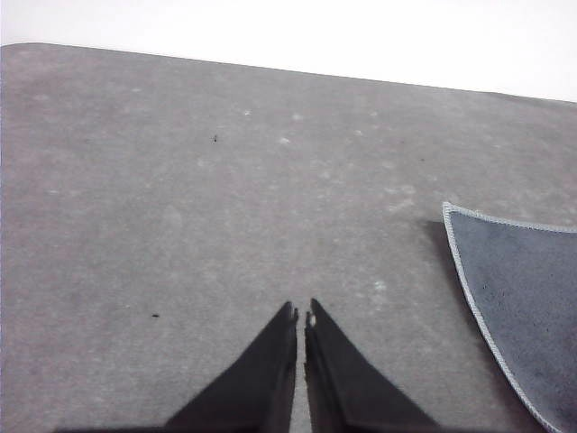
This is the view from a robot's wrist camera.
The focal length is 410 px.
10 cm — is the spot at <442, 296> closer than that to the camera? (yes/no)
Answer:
No.
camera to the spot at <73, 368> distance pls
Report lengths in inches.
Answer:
About 9 in.
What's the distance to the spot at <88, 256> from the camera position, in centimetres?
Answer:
About 29 cm.
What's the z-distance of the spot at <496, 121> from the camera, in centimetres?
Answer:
About 63 cm.
